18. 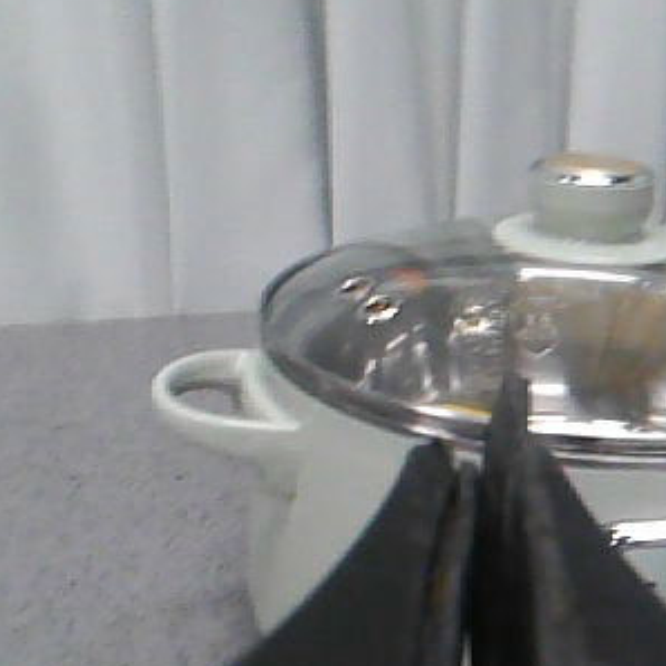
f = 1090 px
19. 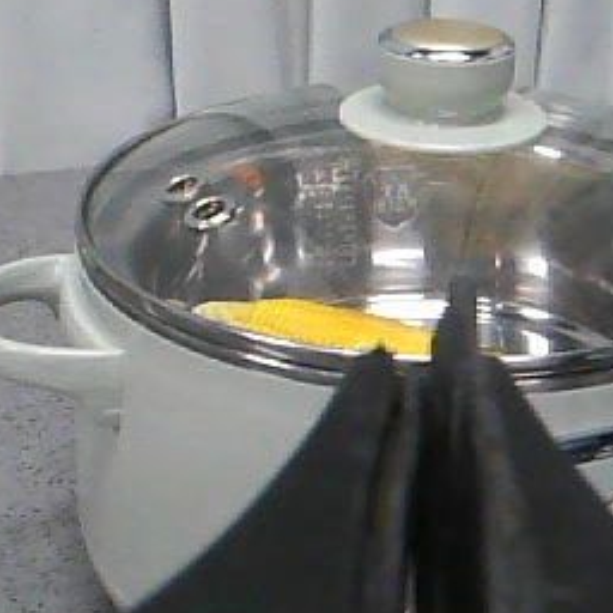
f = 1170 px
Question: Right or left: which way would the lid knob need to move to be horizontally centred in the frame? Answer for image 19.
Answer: Left.

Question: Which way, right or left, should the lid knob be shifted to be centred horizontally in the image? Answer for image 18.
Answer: Left.

